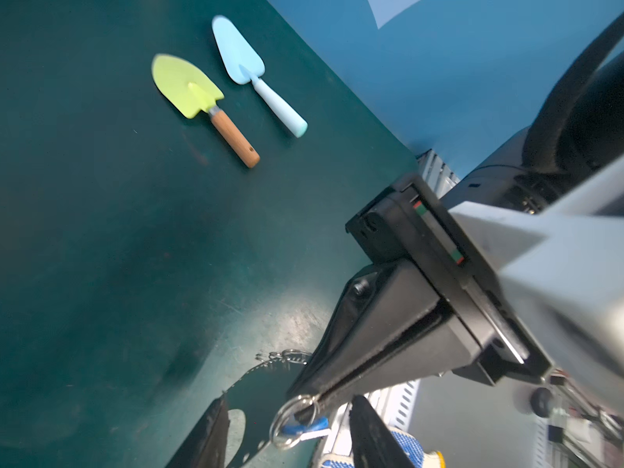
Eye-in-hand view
Query: Estimate the true distance between the blue shovel at column 239, row 53 and the green shovel at column 183, row 87.
Result: approximately 11.4 cm
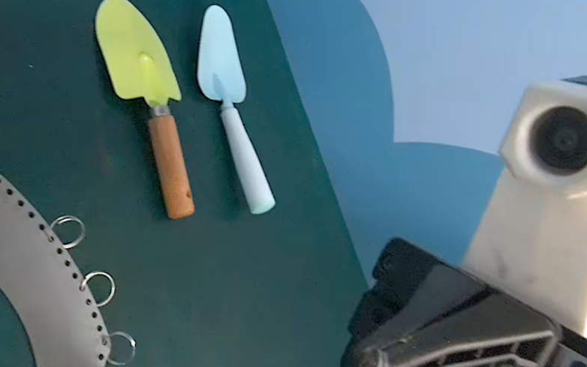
Query: Estimate the true distance between the yellow-green shovel at column 140, row 61 and the spot at column 295, row 54.
Result: approximately 31.1 cm
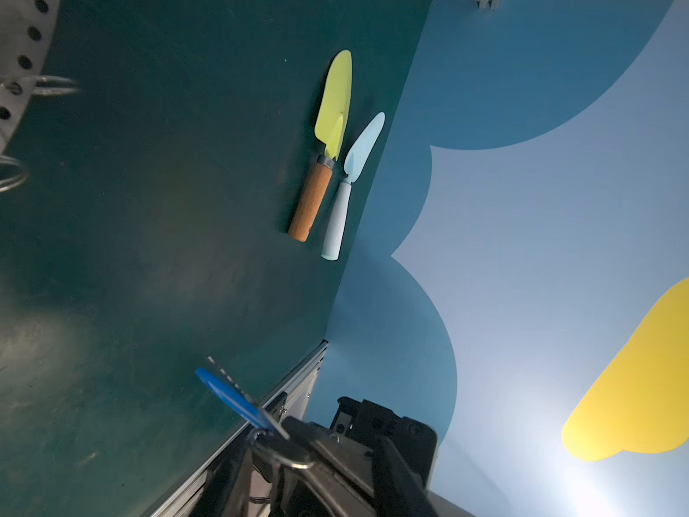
Query: Estimate the true distance between the spot at column 616, row 146 and the spot at column 613, row 329.
Result: approximately 28.3 cm
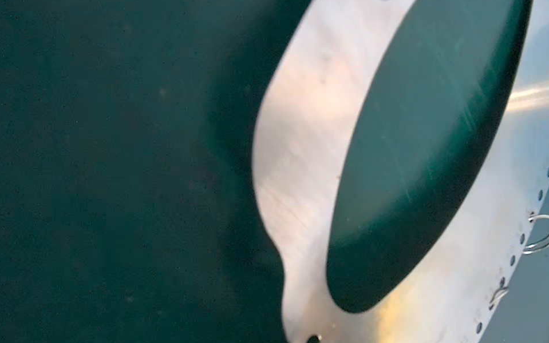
Query: Estimate the true distance between the spot at column 411, row 251 and the spot at column 417, row 123.
Result: approximately 3.7 cm
